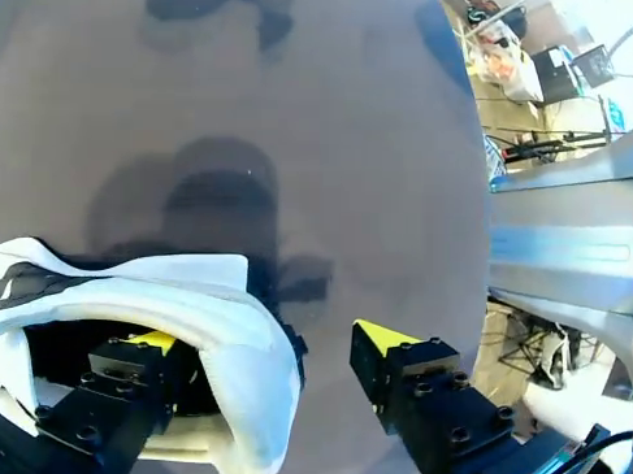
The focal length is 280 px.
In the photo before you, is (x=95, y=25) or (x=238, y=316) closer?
(x=238, y=316)

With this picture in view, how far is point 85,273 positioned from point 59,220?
1.72 inches

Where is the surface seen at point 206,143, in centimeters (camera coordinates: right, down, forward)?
(-6.9, -5.9, 15.6)

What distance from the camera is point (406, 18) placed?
21.2cm

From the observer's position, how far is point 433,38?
0.225m

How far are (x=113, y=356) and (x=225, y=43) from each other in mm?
203

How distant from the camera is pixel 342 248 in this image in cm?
19.1

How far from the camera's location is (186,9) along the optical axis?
0.465 feet

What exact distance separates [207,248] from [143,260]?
41 millimetres

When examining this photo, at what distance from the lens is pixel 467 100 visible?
0.239 meters

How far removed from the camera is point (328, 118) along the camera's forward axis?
0.604 ft

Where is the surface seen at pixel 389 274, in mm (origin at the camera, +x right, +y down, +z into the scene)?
(57, 29, 206)

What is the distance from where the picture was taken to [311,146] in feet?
0.592

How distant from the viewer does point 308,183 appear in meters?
0.181

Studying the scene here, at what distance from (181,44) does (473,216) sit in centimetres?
29.4

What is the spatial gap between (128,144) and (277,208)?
0.357 ft

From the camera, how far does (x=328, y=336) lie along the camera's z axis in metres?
0.191

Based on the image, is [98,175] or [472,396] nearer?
[472,396]

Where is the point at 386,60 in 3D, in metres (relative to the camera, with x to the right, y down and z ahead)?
(0.068, -0.153, 0.202)

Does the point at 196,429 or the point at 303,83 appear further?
the point at 303,83

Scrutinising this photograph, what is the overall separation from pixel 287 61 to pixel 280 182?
0.094 m

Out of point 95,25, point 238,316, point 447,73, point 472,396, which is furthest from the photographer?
point 447,73

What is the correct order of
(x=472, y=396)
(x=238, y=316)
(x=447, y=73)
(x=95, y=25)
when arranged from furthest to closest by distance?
(x=447, y=73)
(x=95, y=25)
(x=238, y=316)
(x=472, y=396)
